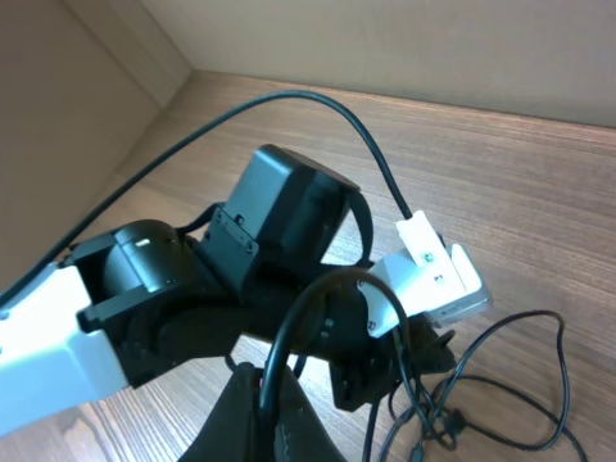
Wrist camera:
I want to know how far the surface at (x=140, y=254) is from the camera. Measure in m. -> I'd estimate 0.210 metres.
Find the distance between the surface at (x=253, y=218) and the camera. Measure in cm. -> It's about 23.7 centimetres away.
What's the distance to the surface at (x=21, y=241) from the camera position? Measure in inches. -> Roughly 28.2 inches.
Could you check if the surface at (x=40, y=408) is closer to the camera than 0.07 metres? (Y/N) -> N
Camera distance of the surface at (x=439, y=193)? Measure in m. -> Roughly 0.493 metres.
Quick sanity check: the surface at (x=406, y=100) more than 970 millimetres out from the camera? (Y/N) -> N
